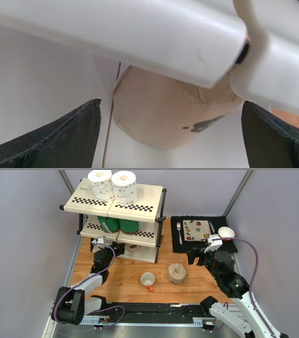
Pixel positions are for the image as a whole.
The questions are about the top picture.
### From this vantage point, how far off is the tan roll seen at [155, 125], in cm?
Maybe 25.0 centimeters.

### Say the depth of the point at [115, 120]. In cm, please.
About 28.6 centimeters.

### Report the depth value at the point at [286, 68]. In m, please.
Estimated at 0.096 meters.

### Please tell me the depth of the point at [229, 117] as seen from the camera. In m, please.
0.352 meters.

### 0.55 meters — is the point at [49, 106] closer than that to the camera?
yep

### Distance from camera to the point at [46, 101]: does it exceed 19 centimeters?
yep

